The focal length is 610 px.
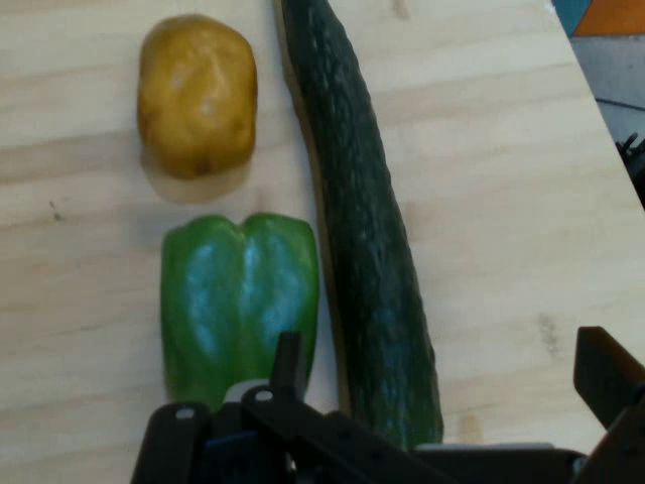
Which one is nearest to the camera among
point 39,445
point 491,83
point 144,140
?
point 39,445

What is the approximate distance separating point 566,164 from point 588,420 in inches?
5.33

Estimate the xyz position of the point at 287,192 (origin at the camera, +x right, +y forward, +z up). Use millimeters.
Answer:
(-19, 326, 26)

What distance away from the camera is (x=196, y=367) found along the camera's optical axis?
22.0 centimetres

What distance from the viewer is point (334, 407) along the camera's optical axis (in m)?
0.282

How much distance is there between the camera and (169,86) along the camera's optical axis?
28.7 centimetres

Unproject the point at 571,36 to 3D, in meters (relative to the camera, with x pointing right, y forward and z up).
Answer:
(0.435, 1.077, 0.358)

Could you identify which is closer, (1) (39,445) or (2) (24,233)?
(1) (39,445)

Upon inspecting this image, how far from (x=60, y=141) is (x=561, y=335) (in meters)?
0.280

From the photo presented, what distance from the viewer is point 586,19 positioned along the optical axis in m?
1.029

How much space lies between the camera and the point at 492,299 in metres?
0.302

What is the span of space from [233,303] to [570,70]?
0.255 meters

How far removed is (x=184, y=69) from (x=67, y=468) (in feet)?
0.616

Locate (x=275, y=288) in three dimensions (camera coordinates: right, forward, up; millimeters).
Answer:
(-18, 231, -18)

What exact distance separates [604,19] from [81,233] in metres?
1.004

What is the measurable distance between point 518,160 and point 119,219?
216mm

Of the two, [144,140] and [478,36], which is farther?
[478,36]

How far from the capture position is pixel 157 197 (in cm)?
32.3

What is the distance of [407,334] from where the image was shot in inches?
10.05

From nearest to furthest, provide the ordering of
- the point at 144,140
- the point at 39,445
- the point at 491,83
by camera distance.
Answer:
1. the point at 39,445
2. the point at 144,140
3. the point at 491,83

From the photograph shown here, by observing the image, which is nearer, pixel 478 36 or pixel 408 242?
pixel 408 242

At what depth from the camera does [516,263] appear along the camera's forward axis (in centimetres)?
31.0

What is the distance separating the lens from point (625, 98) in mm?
1055
